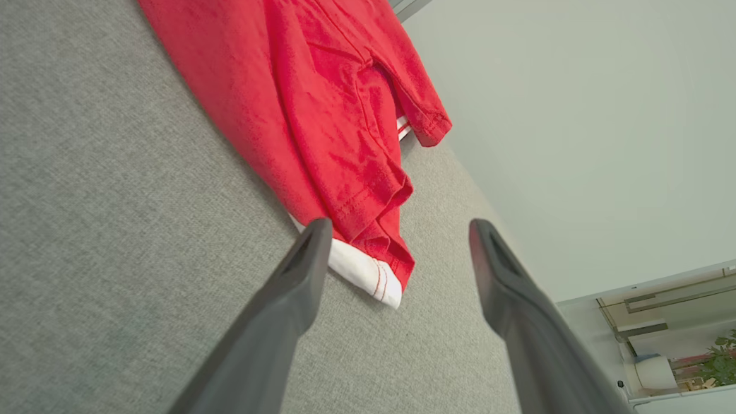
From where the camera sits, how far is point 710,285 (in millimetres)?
3144

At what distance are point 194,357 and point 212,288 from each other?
28mm

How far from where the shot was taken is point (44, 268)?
0.118 meters

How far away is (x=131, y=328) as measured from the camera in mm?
131

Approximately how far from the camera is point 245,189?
17.8cm

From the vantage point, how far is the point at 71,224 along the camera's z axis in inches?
4.98

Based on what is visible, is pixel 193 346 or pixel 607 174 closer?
pixel 193 346

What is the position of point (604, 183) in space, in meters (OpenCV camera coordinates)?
(0.551, -0.056, 0.760)

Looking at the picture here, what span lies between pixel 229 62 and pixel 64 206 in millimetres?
90

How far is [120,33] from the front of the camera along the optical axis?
0.522 feet

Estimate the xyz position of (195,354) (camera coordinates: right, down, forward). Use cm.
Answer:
(-7.0, 6.0, 14.3)

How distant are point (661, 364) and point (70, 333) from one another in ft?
15.862

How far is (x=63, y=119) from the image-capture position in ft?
0.437

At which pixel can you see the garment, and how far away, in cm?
(318,95), 20.7 cm

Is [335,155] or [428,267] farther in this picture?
[428,267]

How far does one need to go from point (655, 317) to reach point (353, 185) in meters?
4.701

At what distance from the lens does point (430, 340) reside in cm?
24.4
